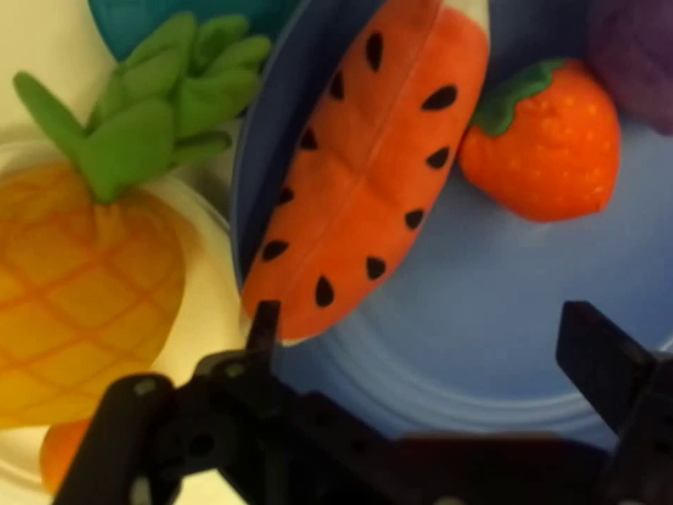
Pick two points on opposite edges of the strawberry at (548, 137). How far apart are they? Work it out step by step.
Physical size ≈ 5.5 cm
Opposite edges: (520, 216), (575, 62)
Apparent size = √((575 - 520)² + (216 - 62)²) = 164 px
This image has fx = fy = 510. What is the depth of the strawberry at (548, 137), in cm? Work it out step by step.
Depth = focal length · physical size / apparent size = 510 · 5.5 / 164 = 17.1 cm
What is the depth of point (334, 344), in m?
0.237
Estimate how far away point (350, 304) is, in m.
0.189
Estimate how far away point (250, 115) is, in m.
0.179
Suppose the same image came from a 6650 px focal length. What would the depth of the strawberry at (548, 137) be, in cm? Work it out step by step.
Depth = focal length · physical size / apparent size = 6650 · 5.5 / 164 = 223.0 cm
